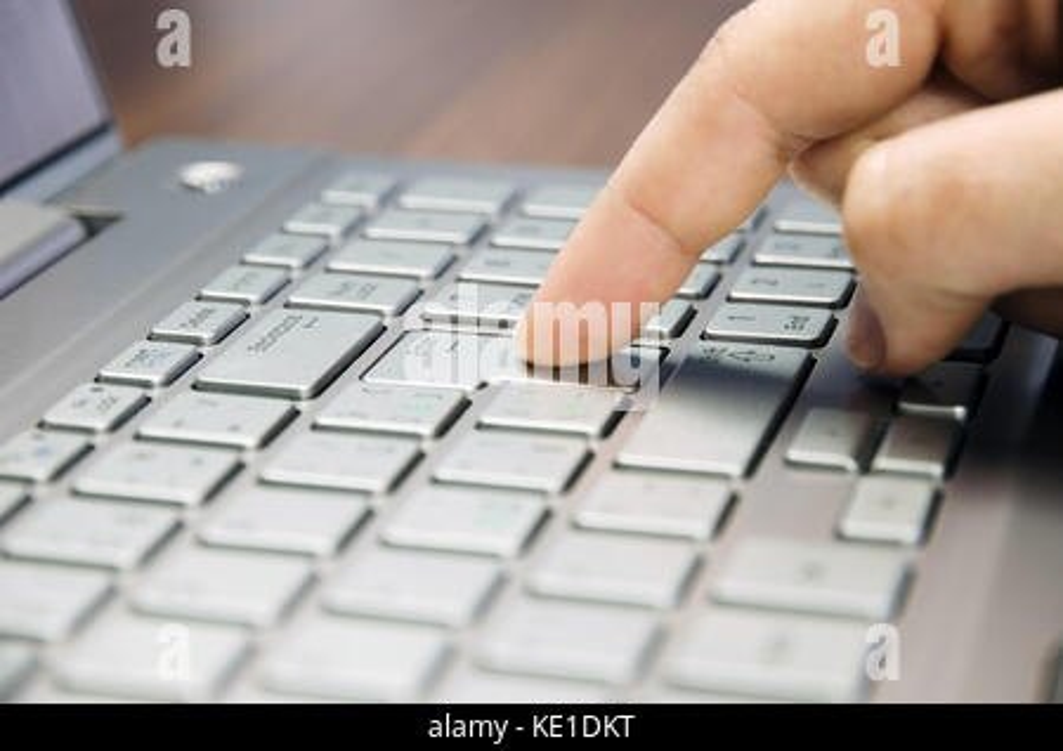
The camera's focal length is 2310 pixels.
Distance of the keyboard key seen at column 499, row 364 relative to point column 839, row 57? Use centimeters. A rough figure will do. Just about 5 centimeters.
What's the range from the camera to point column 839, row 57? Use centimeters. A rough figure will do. About 26 centimeters from the camera.
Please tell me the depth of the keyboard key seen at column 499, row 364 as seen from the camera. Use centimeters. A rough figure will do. It's 27 centimeters away.
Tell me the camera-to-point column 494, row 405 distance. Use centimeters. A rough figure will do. Somewhere near 25 centimeters.
